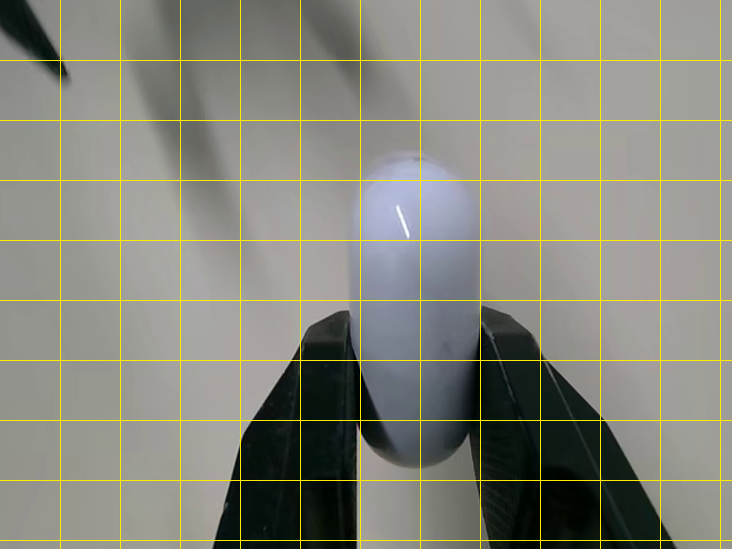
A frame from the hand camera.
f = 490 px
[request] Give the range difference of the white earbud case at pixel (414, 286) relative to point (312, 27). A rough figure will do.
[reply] -14 centimetres.
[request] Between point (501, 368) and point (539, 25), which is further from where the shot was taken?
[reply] That would be point (539, 25).
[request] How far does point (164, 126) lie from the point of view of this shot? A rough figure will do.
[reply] Roughly 20 centimetres from the viewpoint.
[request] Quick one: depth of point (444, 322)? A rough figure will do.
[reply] It's roughly 7 centimetres from the lens.
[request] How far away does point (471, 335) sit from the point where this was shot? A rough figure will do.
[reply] Roughly 7 centimetres from the viewpoint.
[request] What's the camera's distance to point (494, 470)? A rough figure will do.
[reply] 7 centimetres.
